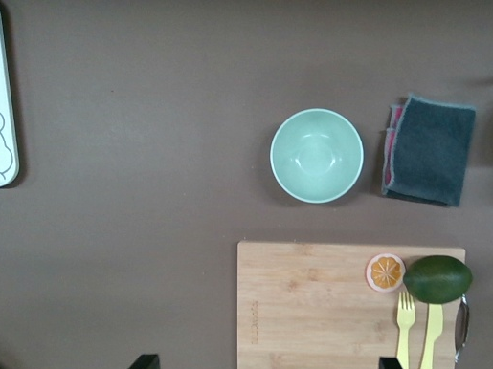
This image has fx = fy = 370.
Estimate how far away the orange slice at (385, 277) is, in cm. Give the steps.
Physical span ~ 5.6 cm
Opposite edges: (385, 253), (385, 292)
Span in the image = 292 - 253 = 39 px
Depth = focal length * physical span / span in the image = 370 * 5.6 / 39 = 53.1 cm
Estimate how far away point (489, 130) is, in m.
0.53
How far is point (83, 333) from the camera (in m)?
0.57
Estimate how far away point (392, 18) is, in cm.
51.0
